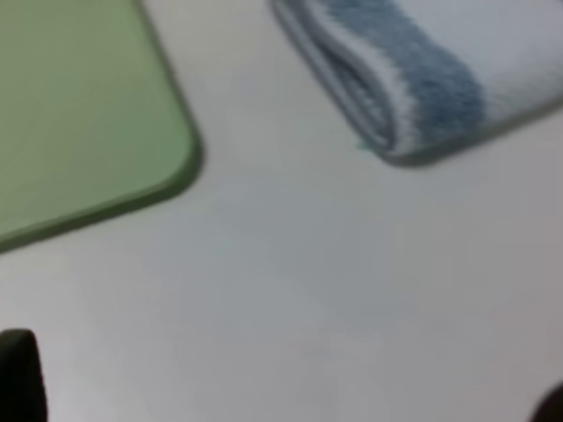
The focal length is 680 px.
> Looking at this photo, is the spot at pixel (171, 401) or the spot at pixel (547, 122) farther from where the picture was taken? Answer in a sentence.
Of the spot at pixel (171, 401) and the spot at pixel (547, 122), the one with the larger depth is the spot at pixel (547, 122).
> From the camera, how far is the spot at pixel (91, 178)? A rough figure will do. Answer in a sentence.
Measured from the camera, the spot at pixel (91, 178) is 40 cm away.
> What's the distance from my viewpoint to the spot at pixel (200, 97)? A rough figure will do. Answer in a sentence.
Looking through the camera, the spot at pixel (200, 97) is about 43 cm away.
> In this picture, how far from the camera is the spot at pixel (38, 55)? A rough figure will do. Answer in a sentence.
The spot at pixel (38, 55) sits 44 cm from the camera.
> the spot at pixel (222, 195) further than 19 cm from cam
yes
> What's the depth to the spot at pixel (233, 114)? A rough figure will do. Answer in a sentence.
The distance from the camera to the spot at pixel (233, 114) comes out to 42 cm.
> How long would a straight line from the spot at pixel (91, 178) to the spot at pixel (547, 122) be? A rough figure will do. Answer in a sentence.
Taking depth into account, the spot at pixel (91, 178) and the spot at pixel (547, 122) are 28 cm apart.
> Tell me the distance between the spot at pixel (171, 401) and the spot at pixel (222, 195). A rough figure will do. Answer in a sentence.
From the spot at pixel (171, 401) to the spot at pixel (222, 195) it is 12 cm.
